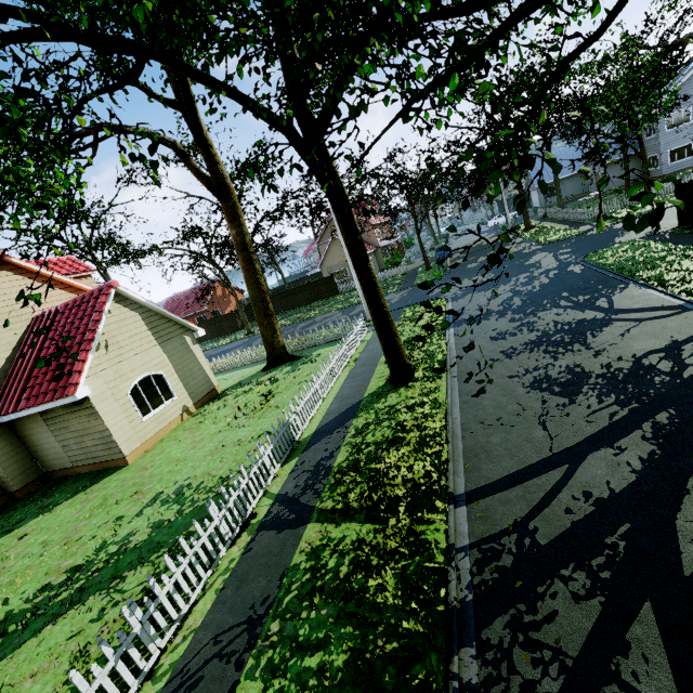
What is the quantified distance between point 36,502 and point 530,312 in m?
20.3

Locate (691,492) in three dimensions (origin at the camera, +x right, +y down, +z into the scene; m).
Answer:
(4.99, 2.11, 5.02)

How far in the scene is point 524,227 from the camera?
3578 centimetres

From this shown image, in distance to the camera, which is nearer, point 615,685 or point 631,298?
point 615,685

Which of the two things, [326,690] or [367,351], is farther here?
[367,351]

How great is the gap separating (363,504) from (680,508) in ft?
16.2

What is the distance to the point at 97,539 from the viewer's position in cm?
904

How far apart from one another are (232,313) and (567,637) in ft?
134

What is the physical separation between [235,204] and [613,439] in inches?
695

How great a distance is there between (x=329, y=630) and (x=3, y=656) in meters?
6.46

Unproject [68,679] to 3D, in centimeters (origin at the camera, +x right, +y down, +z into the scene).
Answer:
(-441, 529, 550)

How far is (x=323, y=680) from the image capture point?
4371 millimetres

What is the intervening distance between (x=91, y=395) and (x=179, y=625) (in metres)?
9.74

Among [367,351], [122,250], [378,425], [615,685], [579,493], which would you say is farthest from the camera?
[122,250]

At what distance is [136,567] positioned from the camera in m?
7.43

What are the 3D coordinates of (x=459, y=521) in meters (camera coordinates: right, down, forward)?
(1.95, 3.02, 5.98)

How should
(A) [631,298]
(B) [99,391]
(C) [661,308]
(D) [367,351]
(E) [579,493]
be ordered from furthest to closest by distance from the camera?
1. (D) [367,351]
2. (B) [99,391]
3. (A) [631,298]
4. (C) [661,308]
5. (E) [579,493]

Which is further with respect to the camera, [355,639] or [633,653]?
[355,639]

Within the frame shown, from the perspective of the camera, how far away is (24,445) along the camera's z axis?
1441 centimetres

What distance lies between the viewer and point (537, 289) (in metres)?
16.4

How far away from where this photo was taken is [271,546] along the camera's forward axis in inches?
267

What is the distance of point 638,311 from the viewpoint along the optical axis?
1080 centimetres

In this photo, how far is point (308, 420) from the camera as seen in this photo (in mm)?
11234
